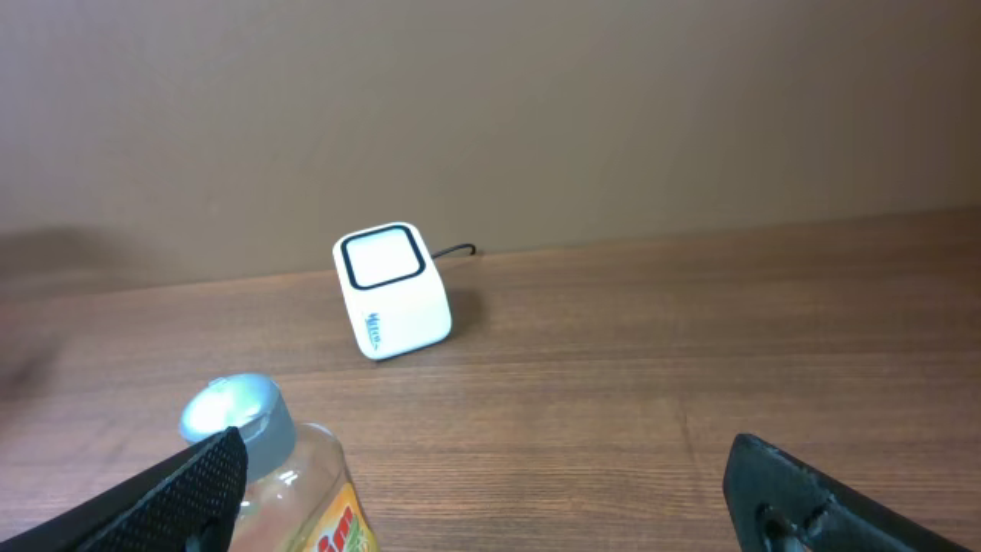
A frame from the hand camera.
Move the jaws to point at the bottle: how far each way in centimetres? left 6.3 centimetres and down 7.4 centimetres
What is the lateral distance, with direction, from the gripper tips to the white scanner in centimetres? left 8.6 centimetres
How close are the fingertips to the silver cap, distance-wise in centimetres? 10.3 centimetres
